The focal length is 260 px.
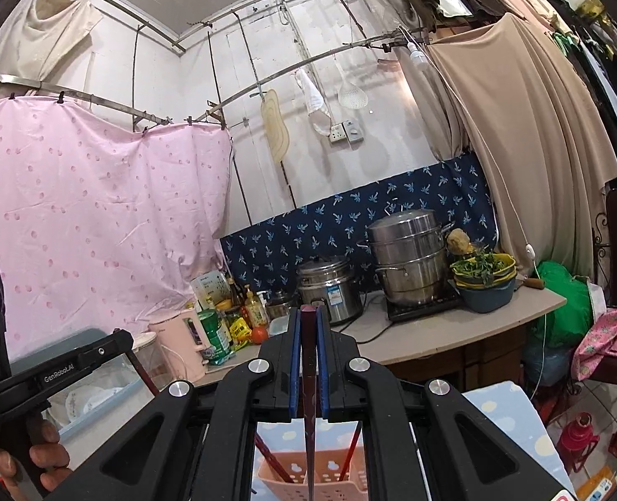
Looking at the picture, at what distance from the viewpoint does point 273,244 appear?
1350mm

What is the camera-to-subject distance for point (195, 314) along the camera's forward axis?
0.79m

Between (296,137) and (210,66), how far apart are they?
93.9cm

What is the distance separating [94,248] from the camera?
2.134ft

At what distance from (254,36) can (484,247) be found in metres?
1.90

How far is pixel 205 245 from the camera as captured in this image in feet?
4.18

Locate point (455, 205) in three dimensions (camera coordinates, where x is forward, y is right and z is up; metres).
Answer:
(1.051, 0.686, 0.213)

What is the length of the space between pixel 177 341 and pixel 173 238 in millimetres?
548

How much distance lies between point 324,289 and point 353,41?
4.670ft

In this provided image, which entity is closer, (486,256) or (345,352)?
(345,352)

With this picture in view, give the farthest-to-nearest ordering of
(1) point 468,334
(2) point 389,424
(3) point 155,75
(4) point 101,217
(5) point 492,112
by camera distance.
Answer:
(3) point 155,75, (5) point 492,112, (4) point 101,217, (1) point 468,334, (2) point 389,424

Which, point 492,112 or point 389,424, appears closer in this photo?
point 389,424

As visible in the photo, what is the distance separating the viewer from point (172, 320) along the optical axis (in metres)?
0.75

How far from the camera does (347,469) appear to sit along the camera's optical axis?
10.24 inches

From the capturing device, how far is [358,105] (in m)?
1.04

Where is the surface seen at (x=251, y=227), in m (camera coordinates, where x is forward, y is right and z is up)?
(1.361, -0.308, 0.124)

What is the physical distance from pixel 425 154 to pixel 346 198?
50.4cm

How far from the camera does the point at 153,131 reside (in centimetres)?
101.3

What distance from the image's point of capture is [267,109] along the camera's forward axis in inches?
44.73

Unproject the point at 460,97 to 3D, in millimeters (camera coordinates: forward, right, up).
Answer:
(869, 692, 700)

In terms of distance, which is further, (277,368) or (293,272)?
(293,272)

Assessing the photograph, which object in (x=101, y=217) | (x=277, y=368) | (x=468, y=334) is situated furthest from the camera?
(x=101, y=217)

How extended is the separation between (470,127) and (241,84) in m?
1.35
